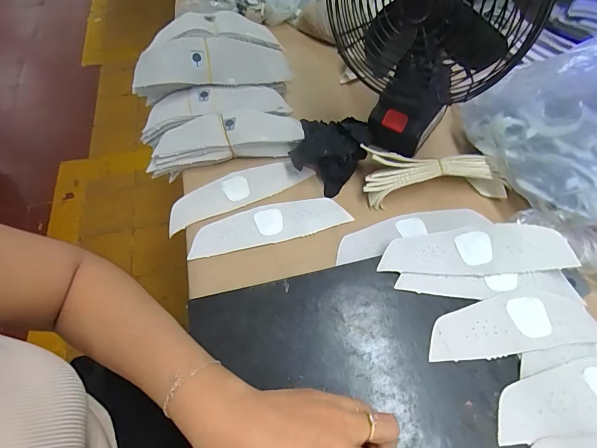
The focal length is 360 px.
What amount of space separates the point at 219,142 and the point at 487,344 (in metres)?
0.379

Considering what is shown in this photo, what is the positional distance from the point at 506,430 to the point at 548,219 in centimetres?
22.2

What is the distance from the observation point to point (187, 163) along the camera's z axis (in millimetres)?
487

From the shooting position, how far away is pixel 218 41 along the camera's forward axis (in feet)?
1.658

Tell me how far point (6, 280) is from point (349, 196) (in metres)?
0.352

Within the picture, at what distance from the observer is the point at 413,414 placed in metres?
0.316

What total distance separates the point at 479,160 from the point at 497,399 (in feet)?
0.885

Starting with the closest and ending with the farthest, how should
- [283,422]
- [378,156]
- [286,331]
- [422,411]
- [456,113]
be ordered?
[283,422]
[422,411]
[286,331]
[378,156]
[456,113]

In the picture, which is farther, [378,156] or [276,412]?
[378,156]

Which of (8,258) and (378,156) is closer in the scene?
(8,258)

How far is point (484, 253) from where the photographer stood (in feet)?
1.257

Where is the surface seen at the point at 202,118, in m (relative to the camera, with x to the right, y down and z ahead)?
(-0.130, -0.143, 0.494)

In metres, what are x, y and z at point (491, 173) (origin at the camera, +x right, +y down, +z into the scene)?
(0.240, -0.063, 0.455)

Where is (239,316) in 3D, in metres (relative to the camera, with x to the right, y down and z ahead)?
(-0.059, 0.092, 0.362)

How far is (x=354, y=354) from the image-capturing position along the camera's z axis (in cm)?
34.4

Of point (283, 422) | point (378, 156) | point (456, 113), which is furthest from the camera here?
point (456, 113)

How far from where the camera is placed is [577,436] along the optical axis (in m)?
0.292

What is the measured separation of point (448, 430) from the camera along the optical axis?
12.15 inches

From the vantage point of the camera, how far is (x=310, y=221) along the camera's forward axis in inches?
17.74

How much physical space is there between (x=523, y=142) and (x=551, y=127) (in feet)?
0.203

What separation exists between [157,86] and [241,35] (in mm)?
141

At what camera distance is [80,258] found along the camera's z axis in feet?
1.041
